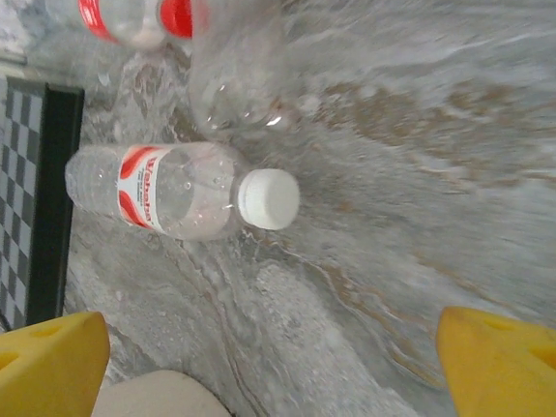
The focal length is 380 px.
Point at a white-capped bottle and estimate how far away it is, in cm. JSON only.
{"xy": [187, 190], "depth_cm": 22.2}
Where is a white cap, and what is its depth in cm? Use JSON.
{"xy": [269, 196], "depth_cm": 19.1}
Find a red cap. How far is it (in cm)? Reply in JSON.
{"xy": [176, 15], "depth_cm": 25.0}
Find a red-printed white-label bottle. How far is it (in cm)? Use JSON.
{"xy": [125, 3], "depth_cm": 28.4}
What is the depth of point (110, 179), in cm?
26.4
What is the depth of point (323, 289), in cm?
21.9
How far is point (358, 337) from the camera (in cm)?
20.3
